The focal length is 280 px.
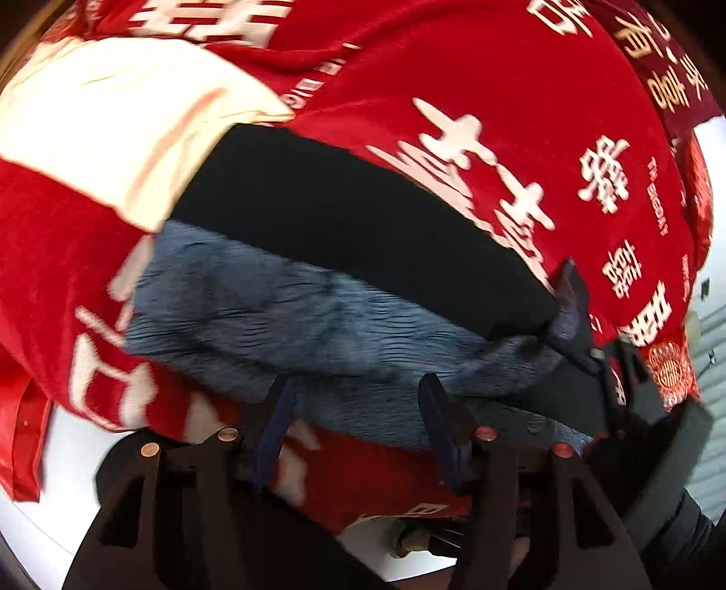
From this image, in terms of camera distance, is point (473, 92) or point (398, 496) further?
point (473, 92)

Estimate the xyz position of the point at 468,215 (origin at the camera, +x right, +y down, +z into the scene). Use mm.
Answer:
(148, -123, 334)

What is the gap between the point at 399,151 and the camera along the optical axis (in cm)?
34.2

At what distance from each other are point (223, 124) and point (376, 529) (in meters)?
0.85

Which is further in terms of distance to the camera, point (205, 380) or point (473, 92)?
point (473, 92)

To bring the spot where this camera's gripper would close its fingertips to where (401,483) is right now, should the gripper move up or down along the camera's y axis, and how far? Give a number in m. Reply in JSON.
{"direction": "down", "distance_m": 0.097}

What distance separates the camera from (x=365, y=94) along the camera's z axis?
35.2 cm

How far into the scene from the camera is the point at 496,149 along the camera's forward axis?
1.261ft

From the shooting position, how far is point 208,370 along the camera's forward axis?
13.1 centimetres

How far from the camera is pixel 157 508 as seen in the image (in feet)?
0.14

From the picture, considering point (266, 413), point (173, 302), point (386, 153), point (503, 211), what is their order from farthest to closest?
1. point (503, 211)
2. point (386, 153)
3. point (173, 302)
4. point (266, 413)

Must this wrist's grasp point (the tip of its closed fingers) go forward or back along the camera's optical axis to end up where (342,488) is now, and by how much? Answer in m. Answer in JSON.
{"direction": "forward", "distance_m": 0.031}

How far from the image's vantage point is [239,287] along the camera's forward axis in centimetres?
13.7

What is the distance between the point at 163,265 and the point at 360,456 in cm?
16.9

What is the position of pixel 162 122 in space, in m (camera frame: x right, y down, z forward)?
(-0.172, -0.165, 0.160)

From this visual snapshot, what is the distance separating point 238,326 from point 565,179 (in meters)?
0.60

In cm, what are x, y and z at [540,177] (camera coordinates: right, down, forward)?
(34.8, -25.0, 40.3)

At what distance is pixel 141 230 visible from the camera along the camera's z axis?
0.16m

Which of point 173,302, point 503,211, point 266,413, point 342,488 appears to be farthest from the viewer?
point 503,211

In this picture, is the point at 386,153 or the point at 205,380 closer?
the point at 205,380

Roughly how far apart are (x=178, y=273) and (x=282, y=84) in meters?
0.39

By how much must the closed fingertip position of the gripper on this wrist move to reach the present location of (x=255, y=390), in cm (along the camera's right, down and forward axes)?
(-5.4, 0.8, 0.7)

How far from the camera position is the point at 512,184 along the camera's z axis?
1.381 ft

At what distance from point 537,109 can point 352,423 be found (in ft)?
1.82

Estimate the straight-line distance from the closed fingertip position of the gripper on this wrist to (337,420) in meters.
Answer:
0.04

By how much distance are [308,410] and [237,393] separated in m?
0.04

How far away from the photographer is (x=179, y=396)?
12.8cm
